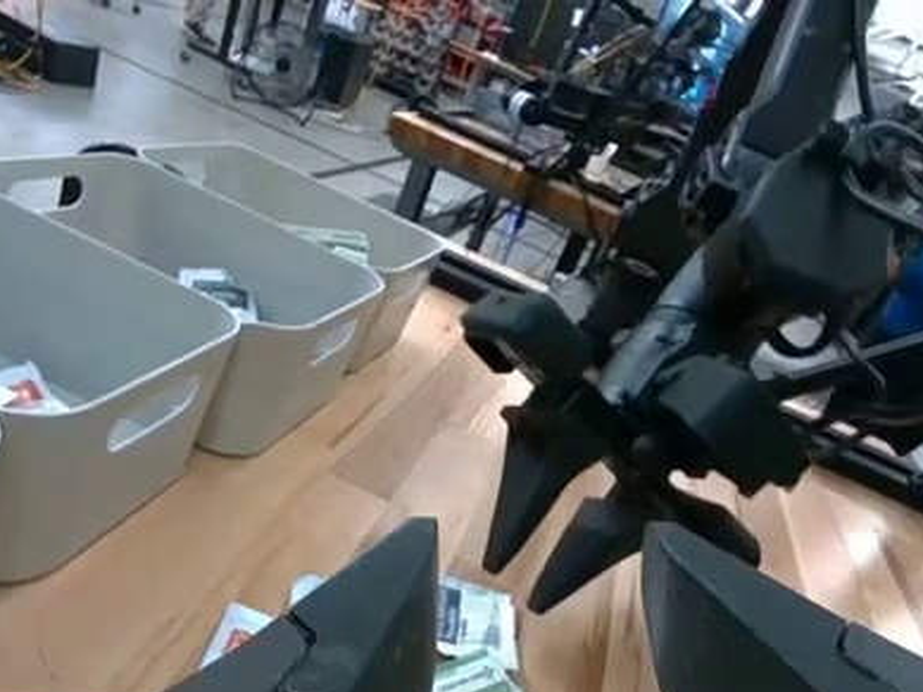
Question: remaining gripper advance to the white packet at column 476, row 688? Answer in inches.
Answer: Estimated 6.8 inches.

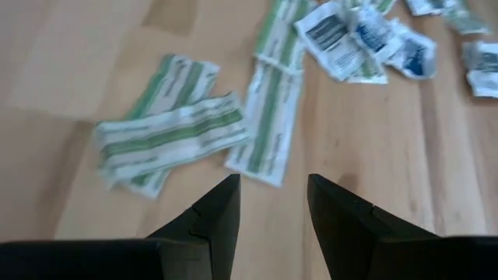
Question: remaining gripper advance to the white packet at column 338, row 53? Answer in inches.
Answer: Estimated 4.0 inches.

